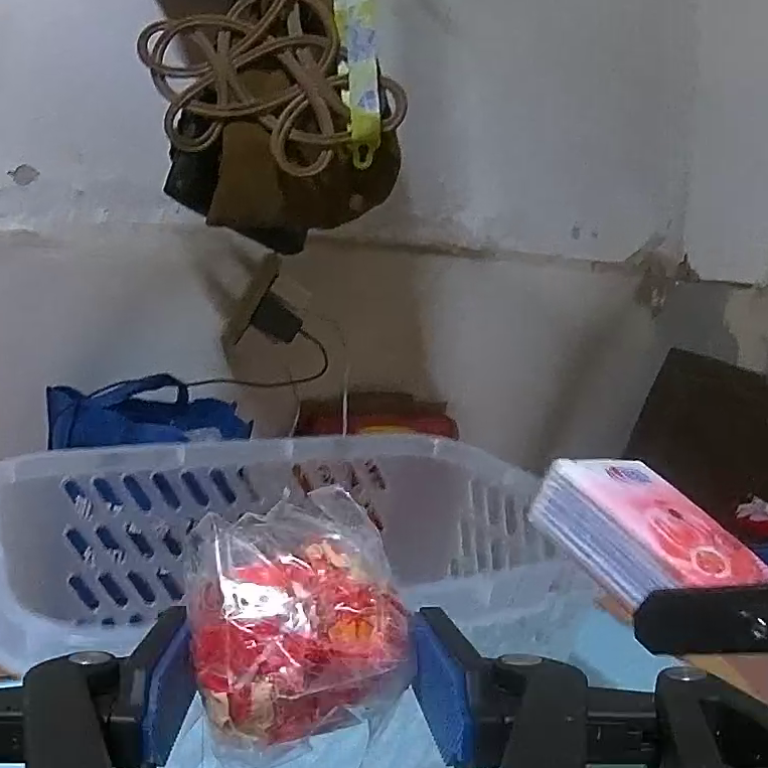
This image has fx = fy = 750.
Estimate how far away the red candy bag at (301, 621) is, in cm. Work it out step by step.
True size: about 3.8 cm
Endpoints: (192, 648), (397, 599)
Apparent size = sqrt((397 - 192)^2 + (648 - 599)^2) = 211 px
Distance = focal length * true size / apparent size = 750 * 3.8 / 211 = 13.5 cm
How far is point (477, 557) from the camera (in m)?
0.429
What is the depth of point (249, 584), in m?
0.132
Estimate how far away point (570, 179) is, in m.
1.195
